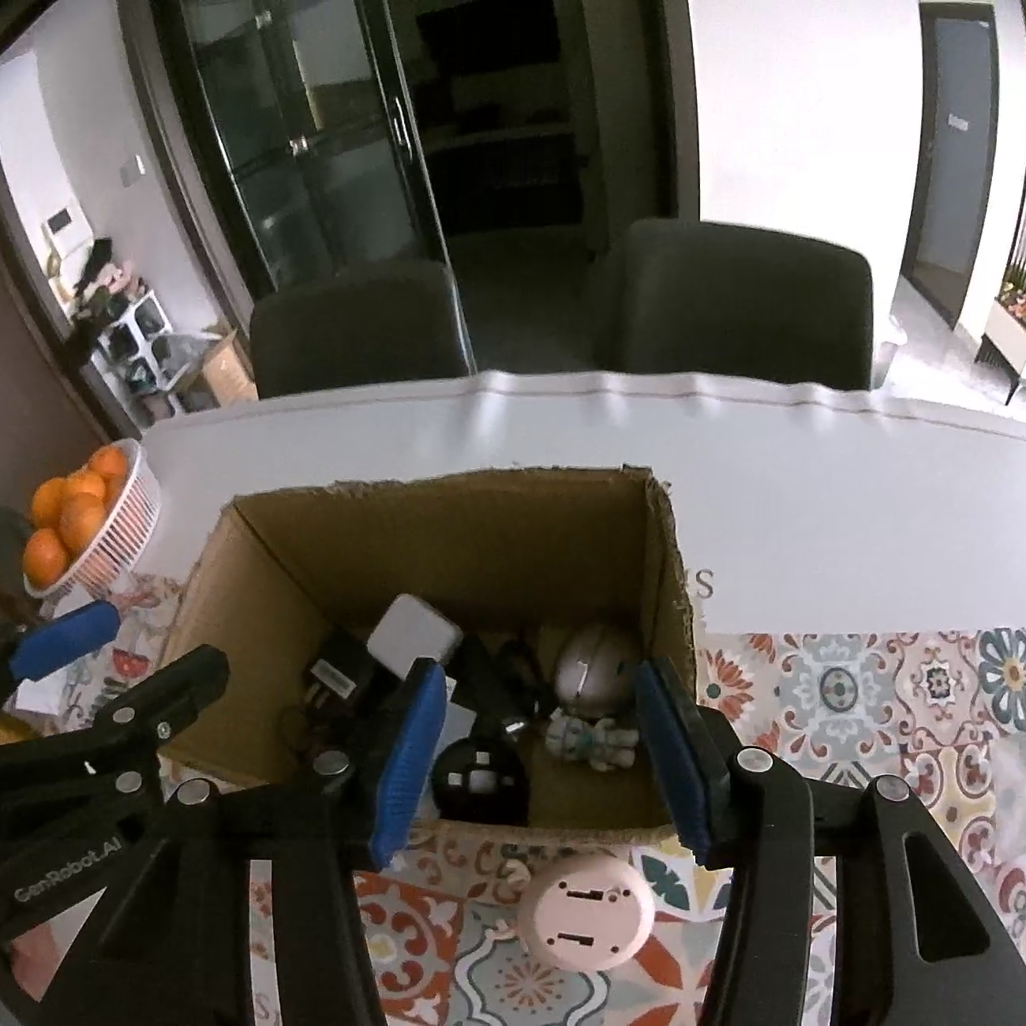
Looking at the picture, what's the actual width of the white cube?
1.8 inches

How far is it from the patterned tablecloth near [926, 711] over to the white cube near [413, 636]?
13.9 inches

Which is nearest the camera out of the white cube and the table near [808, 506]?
the white cube

